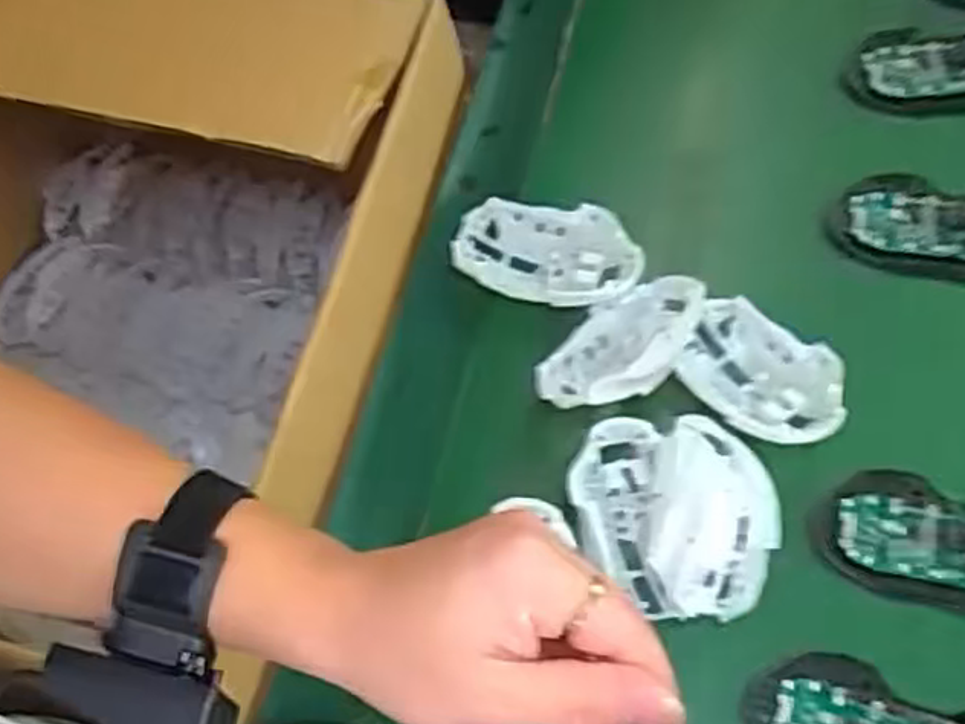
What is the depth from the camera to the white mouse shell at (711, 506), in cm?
57.2
